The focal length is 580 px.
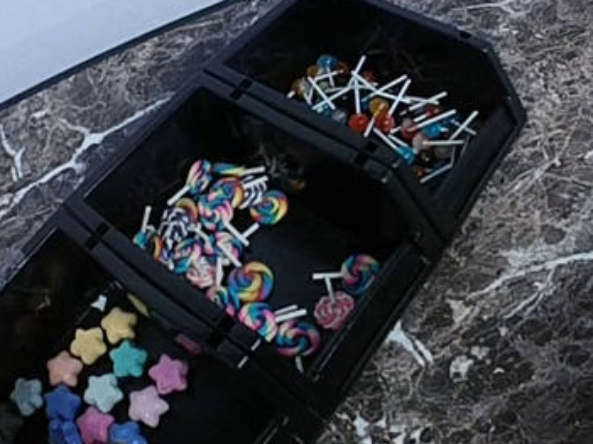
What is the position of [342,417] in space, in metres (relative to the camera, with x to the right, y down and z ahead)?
(0.024, 0.110, 0.314)

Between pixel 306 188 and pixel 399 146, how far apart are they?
0.080 meters

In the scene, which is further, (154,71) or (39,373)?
(154,71)

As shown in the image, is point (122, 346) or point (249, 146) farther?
point (249, 146)

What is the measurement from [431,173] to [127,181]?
19.1 centimetres

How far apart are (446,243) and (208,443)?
17.7 cm

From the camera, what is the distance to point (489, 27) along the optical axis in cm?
46.2

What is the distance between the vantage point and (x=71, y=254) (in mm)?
326

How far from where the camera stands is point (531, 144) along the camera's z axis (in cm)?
39.4

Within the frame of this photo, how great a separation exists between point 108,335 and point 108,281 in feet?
0.119

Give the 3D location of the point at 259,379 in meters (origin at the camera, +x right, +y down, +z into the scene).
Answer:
(-0.018, 0.072, 0.262)

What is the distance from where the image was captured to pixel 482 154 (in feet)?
1.150

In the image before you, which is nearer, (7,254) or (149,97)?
(7,254)

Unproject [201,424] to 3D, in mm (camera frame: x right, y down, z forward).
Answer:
(-55, 115, 314)

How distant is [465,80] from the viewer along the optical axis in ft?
1.215

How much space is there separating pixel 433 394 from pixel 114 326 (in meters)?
0.193

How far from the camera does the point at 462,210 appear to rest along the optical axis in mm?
334

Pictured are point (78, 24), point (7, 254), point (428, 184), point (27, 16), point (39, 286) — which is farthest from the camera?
point (78, 24)

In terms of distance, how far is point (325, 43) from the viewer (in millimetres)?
426

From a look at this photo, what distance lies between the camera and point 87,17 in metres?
0.476

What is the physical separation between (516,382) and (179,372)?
0.192 meters

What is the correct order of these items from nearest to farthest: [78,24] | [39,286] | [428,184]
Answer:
1. [39,286]
2. [428,184]
3. [78,24]

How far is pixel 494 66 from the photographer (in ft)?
1.137
